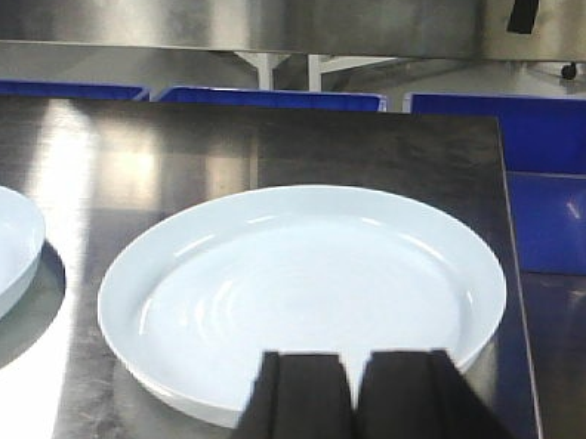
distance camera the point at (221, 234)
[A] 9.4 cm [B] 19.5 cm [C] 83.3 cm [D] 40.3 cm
D

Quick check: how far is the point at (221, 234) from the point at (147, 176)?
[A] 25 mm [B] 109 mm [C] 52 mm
B

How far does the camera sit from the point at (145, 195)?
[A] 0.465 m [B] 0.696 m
A

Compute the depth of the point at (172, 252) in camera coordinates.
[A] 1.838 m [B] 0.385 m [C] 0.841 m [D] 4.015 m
B

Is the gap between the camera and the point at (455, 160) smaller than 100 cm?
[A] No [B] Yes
B

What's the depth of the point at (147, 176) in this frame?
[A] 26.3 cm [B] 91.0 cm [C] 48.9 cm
C

